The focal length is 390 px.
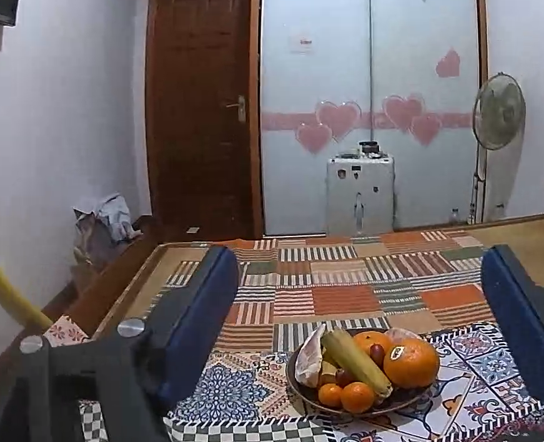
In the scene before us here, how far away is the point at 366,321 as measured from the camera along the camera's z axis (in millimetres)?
954

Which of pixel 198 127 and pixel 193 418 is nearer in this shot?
pixel 193 418

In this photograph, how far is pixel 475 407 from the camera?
380 millimetres

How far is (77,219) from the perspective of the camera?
6.460 ft

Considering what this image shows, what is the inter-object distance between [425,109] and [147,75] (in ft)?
6.968

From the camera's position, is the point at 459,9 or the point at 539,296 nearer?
the point at 539,296

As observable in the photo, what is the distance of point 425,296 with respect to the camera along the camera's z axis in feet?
3.386

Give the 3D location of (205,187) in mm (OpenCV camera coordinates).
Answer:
(-526, -249, 3009)

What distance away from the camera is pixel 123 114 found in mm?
2673

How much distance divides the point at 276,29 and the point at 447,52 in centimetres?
112.8

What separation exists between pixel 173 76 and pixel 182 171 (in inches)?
29.36

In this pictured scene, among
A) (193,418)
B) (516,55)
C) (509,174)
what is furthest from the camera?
(509,174)

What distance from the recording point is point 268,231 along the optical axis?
2.476 meters

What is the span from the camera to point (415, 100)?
2214 millimetres

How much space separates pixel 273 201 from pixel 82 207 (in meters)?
1.186

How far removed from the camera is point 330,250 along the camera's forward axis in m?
1.468

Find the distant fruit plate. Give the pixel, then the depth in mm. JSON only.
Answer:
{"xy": [360, 410], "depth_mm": 382}

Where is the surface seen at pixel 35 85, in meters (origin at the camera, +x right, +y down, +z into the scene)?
(-1.153, -0.542, 1.478)
